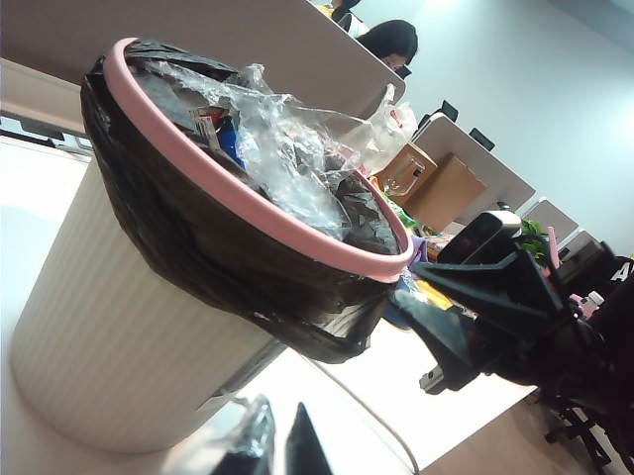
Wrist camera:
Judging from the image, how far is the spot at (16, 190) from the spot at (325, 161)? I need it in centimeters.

36.8

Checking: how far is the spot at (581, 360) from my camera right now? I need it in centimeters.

30.0

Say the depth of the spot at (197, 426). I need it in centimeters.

39.3

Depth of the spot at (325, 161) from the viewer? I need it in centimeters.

40.6

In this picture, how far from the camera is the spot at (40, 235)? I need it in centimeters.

48.8

